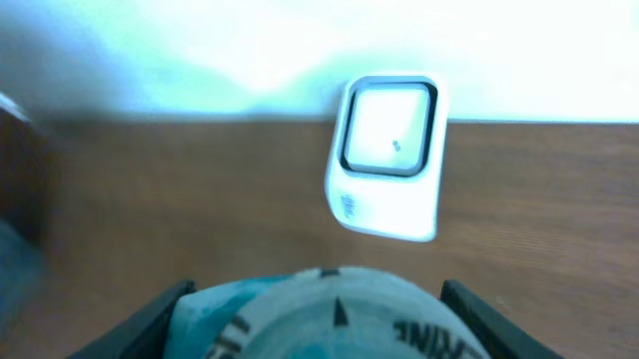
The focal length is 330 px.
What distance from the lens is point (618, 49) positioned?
0.808 ft

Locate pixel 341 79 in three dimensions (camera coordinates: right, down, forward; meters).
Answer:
(0.027, -0.108, 0.352)

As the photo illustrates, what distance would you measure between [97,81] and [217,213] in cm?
32.0

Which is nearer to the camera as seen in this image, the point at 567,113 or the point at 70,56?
the point at 567,113

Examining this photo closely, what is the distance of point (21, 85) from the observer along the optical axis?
1.887 feet

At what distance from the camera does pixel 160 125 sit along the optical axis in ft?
1.672

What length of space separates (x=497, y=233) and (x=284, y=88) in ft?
0.900

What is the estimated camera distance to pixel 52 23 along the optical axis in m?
0.413

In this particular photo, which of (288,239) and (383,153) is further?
(288,239)

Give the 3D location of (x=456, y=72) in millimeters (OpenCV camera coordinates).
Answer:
(132, -100, 303)

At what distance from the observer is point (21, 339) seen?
1.191 feet

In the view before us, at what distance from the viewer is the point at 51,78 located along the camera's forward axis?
52.8cm

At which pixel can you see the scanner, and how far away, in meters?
(388, 155), 0.259 meters

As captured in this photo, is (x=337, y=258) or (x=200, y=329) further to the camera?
(x=337, y=258)

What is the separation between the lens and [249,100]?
42.9cm

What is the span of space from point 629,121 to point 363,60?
0.799 ft

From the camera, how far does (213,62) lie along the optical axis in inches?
15.29

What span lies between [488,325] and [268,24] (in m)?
0.325
